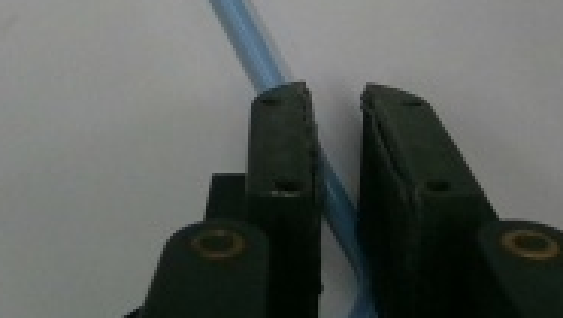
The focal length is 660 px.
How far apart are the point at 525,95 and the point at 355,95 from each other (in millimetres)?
34

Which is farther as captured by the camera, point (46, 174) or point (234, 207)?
point (46, 174)

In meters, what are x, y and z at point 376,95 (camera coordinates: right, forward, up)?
(0.013, 0.092, 0.009)

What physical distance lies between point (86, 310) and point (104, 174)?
0.087 ft

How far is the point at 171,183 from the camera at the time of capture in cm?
10.0

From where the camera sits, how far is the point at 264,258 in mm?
66

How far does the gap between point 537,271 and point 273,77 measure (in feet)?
0.157

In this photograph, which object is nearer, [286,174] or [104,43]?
[286,174]

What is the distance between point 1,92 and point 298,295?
7.0 centimetres

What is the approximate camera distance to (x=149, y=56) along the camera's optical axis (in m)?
0.116

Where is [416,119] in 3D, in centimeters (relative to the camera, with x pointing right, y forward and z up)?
(1.8, 8.6, 0.5)

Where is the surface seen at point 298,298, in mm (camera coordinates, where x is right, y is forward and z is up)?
(2, 75, -15)

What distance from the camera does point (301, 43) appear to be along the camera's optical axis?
105 millimetres

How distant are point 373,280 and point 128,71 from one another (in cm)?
5.7

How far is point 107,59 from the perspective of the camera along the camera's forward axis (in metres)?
0.116

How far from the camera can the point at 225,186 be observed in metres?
0.084

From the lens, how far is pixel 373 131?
0.087 meters

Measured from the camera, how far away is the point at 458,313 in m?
0.074

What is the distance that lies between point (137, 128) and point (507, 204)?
6.2 cm

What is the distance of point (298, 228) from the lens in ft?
0.244

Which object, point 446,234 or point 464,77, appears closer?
point 446,234
